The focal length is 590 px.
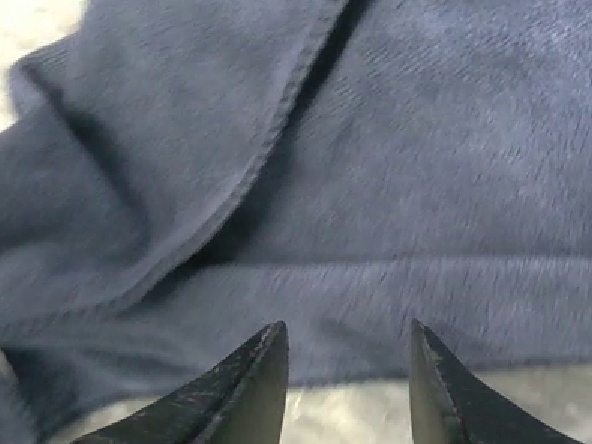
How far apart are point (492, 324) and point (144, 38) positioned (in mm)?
134

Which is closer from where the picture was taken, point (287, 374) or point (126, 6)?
point (287, 374)

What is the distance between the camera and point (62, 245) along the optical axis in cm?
18.8

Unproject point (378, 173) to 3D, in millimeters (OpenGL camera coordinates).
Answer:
(23, 13, -160)

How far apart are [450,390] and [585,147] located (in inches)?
2.84

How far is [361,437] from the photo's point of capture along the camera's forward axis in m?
0.178

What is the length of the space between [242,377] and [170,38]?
4.70 inches

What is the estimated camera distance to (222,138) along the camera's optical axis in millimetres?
185

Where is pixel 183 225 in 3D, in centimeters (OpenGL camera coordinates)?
(-3.4, -0.1, -18.6)

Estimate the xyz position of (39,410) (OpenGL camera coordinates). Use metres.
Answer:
(-0.096, -0.071, -0.230)

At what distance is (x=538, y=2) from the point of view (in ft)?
0.436

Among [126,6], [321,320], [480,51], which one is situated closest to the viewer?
[480,51]

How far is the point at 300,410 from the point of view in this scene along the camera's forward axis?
0.619 ft

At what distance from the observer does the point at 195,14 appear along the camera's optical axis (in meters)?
0.182

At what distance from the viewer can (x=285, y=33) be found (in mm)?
169

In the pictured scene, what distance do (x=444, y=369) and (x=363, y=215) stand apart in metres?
0.066

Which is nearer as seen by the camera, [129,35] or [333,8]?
[333,8]

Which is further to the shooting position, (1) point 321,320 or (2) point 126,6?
(2) point 126,6

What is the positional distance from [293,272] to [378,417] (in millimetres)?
52

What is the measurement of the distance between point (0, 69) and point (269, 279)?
13.7 centimetres

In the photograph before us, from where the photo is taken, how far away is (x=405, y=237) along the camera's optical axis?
0.519 ft

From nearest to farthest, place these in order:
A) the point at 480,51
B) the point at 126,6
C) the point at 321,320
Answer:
1. the point at 480,51
2. the point at 321,320
3. the point at 126,6

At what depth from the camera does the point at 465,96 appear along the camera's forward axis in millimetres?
145
